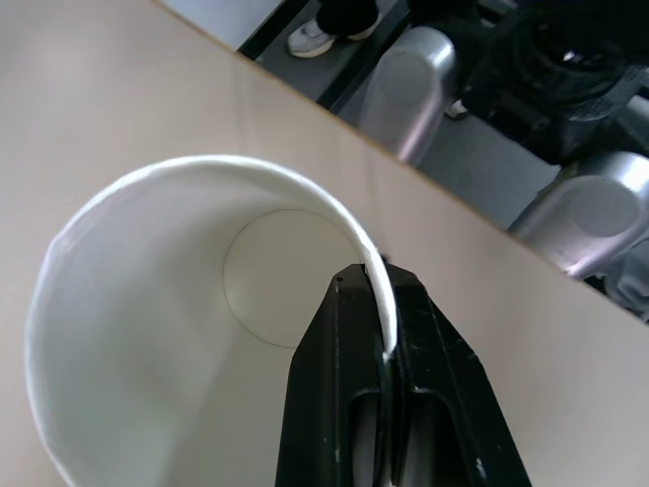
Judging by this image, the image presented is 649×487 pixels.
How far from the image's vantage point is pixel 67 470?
0.247 ft

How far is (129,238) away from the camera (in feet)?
0.293

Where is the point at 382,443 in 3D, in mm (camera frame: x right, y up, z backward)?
(9, -31, -62)

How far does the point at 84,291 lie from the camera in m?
0.085

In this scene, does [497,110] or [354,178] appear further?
[497,110]

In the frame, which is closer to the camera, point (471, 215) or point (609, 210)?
point (471, 215)

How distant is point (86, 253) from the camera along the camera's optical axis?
82mm

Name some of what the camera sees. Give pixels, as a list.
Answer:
- held cup [152,303]

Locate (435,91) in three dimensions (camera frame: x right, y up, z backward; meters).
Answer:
(0.120, 0.167, -0.434)

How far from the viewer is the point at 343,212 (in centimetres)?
7.5

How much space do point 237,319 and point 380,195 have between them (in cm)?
16.6

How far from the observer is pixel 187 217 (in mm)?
103

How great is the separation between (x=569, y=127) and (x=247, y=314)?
388mm

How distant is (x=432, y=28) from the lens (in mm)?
427

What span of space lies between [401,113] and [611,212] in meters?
0.244

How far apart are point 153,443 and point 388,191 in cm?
22.4

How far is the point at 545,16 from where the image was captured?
328 mm

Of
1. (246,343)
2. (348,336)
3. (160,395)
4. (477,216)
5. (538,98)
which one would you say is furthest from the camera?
(538,98)
